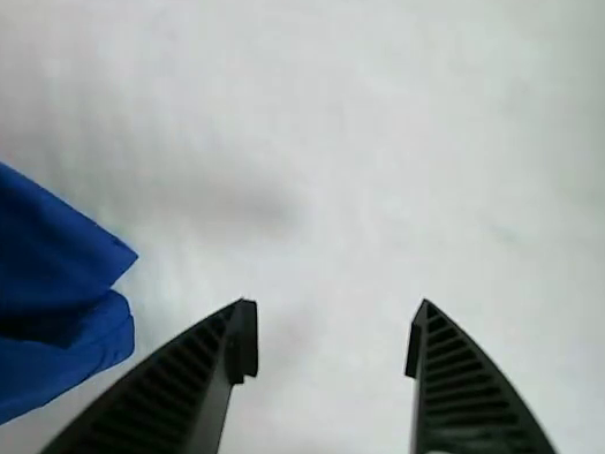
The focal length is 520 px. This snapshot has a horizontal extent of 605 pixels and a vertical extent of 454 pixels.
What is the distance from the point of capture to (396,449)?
0.632 feet

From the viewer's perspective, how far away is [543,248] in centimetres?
16.6

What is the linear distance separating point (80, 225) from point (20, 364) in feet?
0.13

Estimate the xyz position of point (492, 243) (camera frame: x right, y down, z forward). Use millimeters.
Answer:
(59, 5, 165)

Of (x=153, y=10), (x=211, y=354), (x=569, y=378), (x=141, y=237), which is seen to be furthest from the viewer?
(x=569, y=378)

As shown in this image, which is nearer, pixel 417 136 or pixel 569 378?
pixel 417 136

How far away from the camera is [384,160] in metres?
0.15

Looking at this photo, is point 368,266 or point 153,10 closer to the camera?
point 153,10

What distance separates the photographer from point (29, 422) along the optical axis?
0.18 m

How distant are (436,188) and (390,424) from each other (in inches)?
3.50

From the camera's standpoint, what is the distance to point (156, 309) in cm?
17.0

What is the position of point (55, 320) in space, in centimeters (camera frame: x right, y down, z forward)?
(-7.2, 2.8, 15.0)

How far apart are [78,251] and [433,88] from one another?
111 millimetres

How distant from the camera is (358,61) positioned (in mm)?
145

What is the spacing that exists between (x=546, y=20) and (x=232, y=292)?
11.9cm

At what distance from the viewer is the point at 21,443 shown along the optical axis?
7.40 inches

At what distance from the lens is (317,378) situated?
0.18 m

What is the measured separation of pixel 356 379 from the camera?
18.2 cm

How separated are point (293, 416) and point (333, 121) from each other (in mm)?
106

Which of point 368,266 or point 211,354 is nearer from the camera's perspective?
point 211,354

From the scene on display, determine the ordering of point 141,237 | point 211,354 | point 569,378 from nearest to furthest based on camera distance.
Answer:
point 211,354, point 141,237, point 569,378

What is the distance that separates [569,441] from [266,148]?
0.15 metres

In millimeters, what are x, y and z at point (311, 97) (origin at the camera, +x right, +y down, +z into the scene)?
(3, -37, 148)
